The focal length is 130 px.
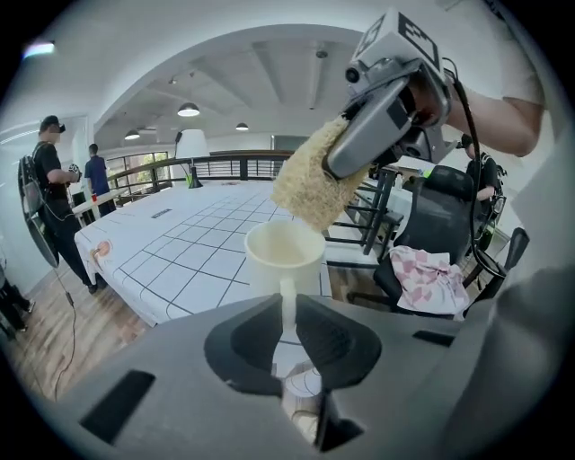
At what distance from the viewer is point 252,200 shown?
565 mm

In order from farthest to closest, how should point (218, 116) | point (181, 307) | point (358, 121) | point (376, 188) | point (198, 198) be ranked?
point (218, 116) → point (376, 188) → point (198, 198) → point (181, 307) → point (358, 121)

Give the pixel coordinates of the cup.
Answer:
[283, 256]

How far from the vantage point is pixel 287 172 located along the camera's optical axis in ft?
0.339

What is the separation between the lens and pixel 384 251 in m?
0.800

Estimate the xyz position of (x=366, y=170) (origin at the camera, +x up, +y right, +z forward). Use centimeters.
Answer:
(5.0, 6.7, 10.3)

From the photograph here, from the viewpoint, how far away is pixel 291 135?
204.55 inches

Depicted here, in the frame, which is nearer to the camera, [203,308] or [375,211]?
[203,308]

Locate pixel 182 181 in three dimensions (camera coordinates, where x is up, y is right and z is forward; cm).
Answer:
(50.7, -112.7, 120.0)

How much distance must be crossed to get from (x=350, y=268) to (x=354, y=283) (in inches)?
7.99

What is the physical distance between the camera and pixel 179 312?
134 mm

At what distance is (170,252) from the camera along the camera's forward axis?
0.772 feet

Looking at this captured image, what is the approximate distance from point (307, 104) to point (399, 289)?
21.347 ft

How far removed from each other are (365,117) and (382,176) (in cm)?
130.5

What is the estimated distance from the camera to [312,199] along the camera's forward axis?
0.106 metres

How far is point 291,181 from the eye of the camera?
3.98 inches

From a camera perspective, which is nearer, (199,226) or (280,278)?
(280,278)

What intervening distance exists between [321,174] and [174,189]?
1090 mm
